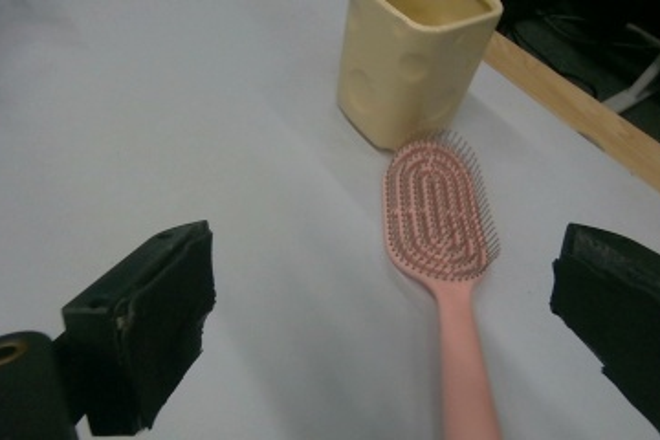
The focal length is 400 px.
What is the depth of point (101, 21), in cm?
36.9
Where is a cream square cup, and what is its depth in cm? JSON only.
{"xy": [417, 41], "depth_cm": 23.6}
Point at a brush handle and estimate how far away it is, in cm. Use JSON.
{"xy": [470, 384], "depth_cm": 20.5}
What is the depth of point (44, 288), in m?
0.228
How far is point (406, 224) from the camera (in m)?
0.272
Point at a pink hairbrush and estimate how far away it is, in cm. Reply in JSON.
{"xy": [439, 226], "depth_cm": 27.2}
